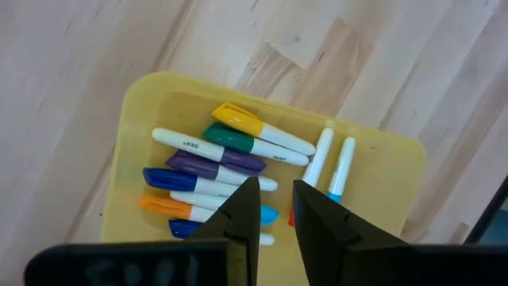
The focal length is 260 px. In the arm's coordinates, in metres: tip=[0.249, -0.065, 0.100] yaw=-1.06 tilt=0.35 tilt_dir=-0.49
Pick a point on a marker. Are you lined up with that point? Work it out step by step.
Marker: at (235, 116)
Where the gripper would land: (237, 154)
Error right in the picture ~ -0.001 m
Error up in the picture ~ 0.028 m
Picture right, in the arm's axes = (cos(yaw), sin(yaw)) = (cos(-1.06), sin(-1.06)) = (0.489, -0.872)
Picture up, in the arm's axes = (-sin(yaw), cos(yaw)) = (0.872, 0.489)
Move = error right * picture right + error up * picture up = -0.001 * (0.489, -0.872) + 0.028 * (0.872, 0.489) = (0.024, 0.015) m
New position = tip + move = (0.249, -0.065) + (0.024, 0.015) = (0.273, -0.050) m
Length of the move = sqrt(0.024**2 + 0.015**2) = 0.028 m
Lined up (within 0.02 m)? 0.028 >= 0.02, so no
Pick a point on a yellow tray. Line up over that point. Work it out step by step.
Yellow tray: at (170, 102)
Where the gripper would land: (237, 154)
Error right in the picture ~ -0.045 m
Error up in the picture ~ 0.038 m
Picture right, in the arm's axes = (cos(yaw), sin(yaw)) = (cos(-1.06), sin(-1.06)) = (0.489, -0.872)
Picture up, in the arm's axes = (-sin(yaw), cos(yaw)) = (0.872, 0.489)
Move = error right * picture right + error up * picture up = -0.045 * (0.489, -0.872) + 0.038 * (0.872, 0.489) = (0.011, 0.058) m
New position = tip + move = (0.249, -0.065) + (0.011, 0.058) = (0.260, -0.007) m
Length of the move = sqrt(0.011**2 + 0.058**2) = 0.059 m
Lined up to begin with (within 0.02 m)? 0.059 >= 0.02, so no
